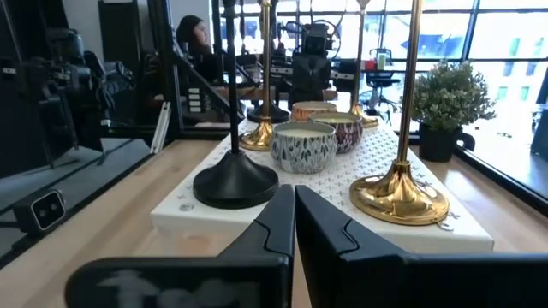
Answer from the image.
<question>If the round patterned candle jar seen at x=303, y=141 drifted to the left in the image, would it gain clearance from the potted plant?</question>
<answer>yes</answer>
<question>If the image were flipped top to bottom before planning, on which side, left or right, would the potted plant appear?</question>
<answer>right</answer>
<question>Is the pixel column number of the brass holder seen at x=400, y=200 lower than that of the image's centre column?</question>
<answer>no</answer>
